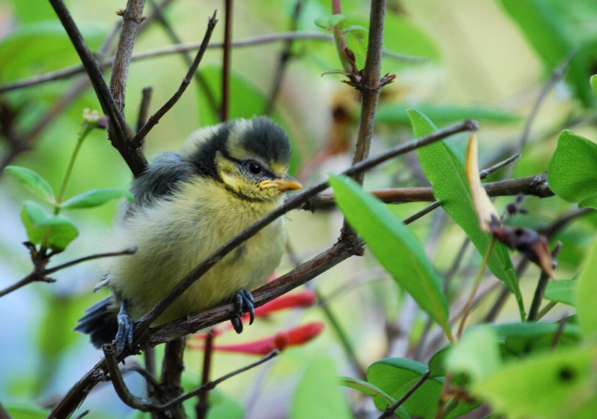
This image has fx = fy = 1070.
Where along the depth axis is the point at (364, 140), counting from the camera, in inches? around 12.6 in
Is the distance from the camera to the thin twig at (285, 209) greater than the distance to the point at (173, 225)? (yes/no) no
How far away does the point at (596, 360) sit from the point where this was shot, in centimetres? around 24.9 cm
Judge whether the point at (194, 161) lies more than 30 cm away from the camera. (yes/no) yes
